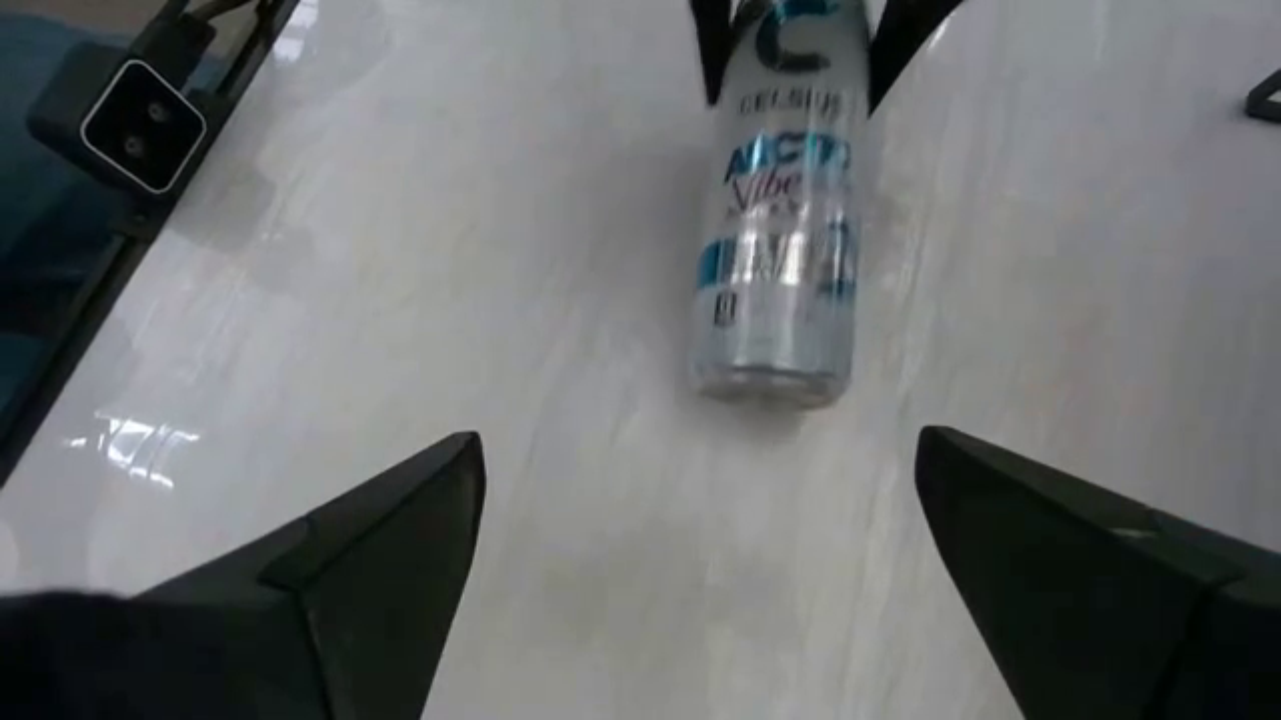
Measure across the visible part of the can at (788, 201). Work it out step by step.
Physical size ≈ 4.8 cm
Edge pixels: (709, 197), (857, 205)
Size in pixels = √((857 − 709)² + (205 − 197)²) = 148 px
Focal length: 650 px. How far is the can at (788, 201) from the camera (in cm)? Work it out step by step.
Distance = focal length × physical size / size in pixels = 650 × 4.8 / 148 = 21.1 cm
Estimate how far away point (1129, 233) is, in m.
0.281
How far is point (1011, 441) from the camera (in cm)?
25.8
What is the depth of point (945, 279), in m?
0.278
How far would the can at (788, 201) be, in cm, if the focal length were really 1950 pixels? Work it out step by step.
Distance = focal length × physical size / size in pixels = 1950 × 4.8 / 148 = 63.2 cm
